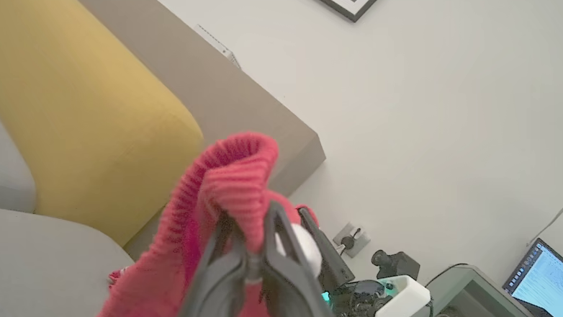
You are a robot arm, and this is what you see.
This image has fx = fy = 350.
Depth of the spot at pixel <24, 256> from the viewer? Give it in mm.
Somewhere near 477 mm.
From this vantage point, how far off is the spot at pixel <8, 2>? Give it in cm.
90.0 cm, roughly.
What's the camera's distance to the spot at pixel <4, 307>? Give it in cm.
Somewhere near 36.8 cm.
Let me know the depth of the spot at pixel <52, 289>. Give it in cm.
The camera is 46.0 cm from the spot at pixel <52, 289>.
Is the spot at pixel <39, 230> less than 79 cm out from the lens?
yes
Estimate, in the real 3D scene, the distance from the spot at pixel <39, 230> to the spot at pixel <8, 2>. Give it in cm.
~71.4 cm
